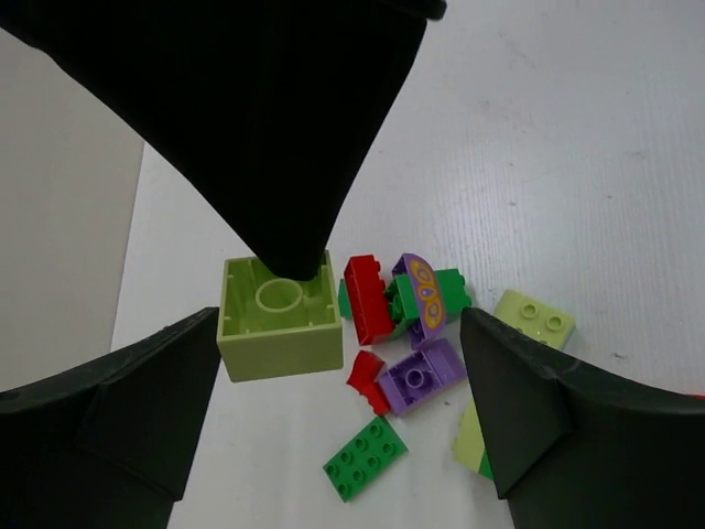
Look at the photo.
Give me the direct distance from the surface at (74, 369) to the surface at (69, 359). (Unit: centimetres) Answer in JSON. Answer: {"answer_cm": 45.2}
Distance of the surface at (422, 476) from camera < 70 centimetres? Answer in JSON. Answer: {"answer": true}
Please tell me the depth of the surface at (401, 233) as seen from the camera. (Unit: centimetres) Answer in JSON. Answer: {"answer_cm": 36.2}
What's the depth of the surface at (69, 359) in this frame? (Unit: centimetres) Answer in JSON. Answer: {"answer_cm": 46.0}
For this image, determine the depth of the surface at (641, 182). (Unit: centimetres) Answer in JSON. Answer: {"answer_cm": 28.7}
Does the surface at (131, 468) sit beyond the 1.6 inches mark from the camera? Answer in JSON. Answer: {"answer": true}
